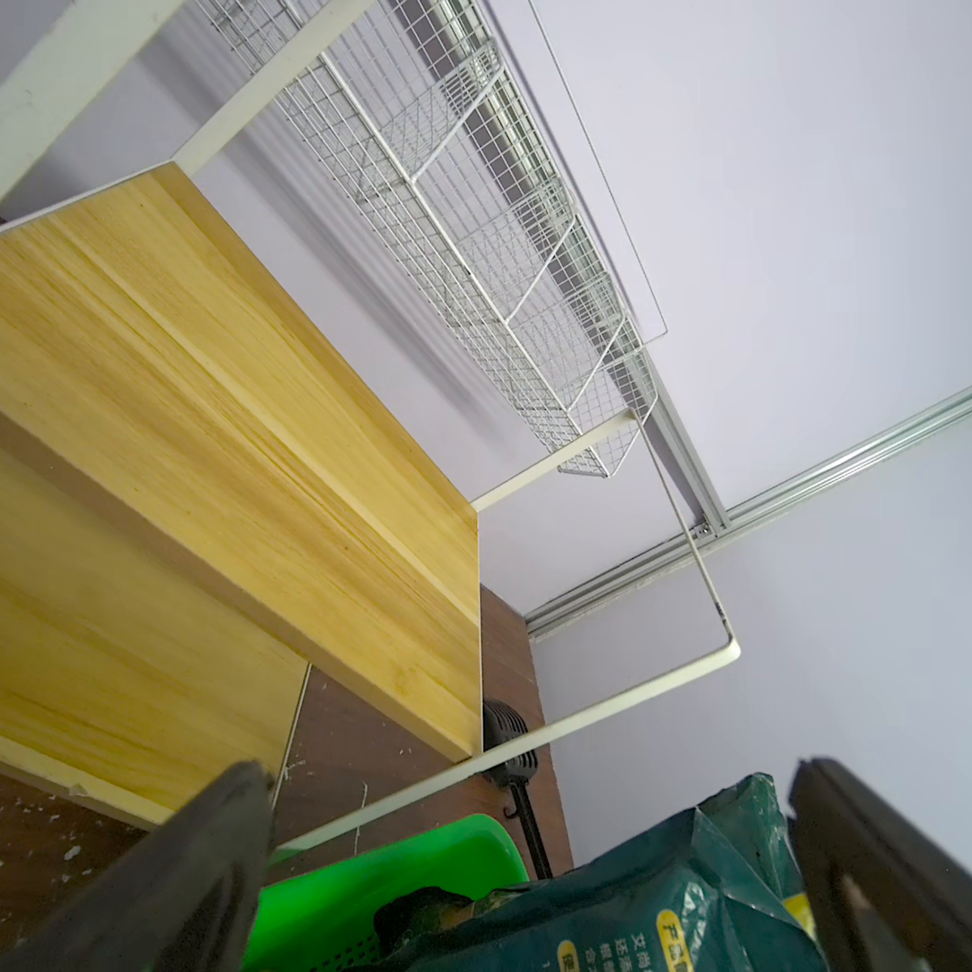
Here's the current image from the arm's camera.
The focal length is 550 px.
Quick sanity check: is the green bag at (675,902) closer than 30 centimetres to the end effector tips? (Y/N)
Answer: Y.
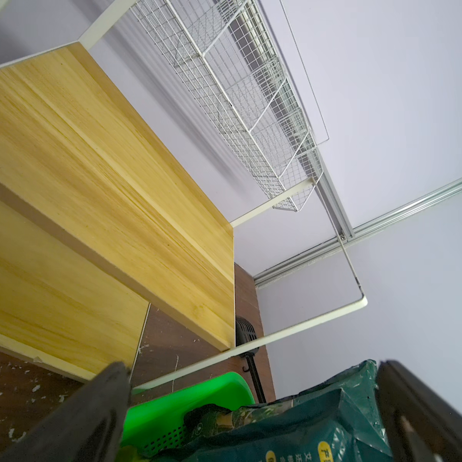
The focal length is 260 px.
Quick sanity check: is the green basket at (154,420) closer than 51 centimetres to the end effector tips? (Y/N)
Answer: Y.
